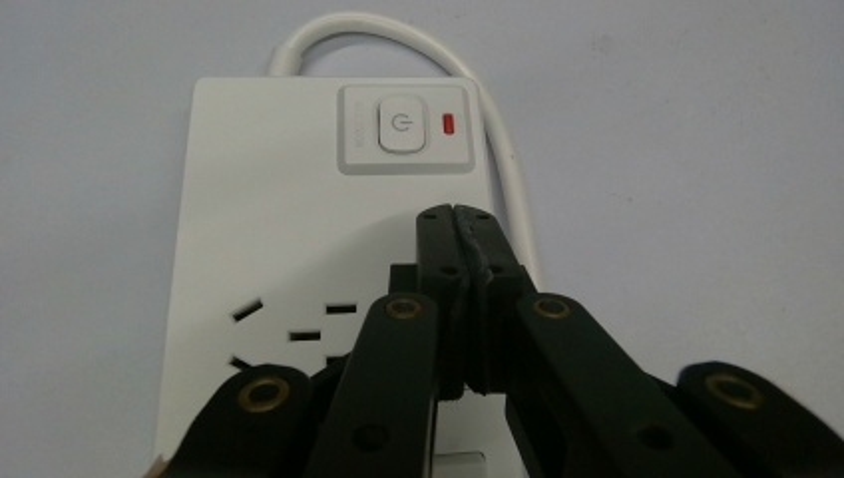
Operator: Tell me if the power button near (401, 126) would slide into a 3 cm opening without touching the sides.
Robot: yes
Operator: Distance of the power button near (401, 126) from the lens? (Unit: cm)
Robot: 12 cm
